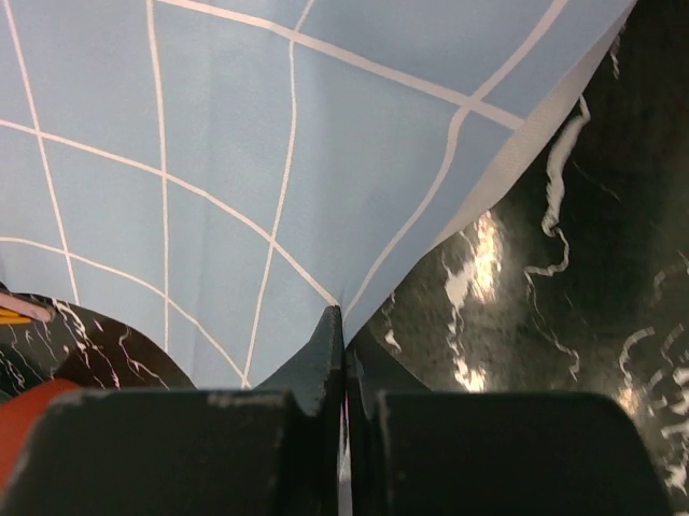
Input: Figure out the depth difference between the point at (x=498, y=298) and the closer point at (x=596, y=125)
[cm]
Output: About 4.8 cm
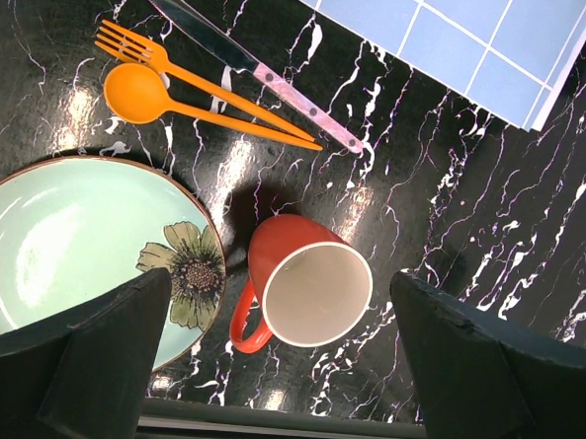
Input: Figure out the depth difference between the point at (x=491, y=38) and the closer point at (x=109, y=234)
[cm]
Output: About 5.3 cm
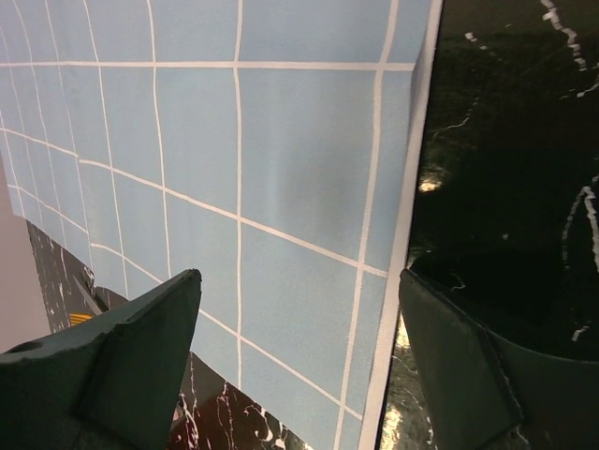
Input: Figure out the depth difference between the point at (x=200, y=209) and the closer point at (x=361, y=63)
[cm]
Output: About 9.5 cm
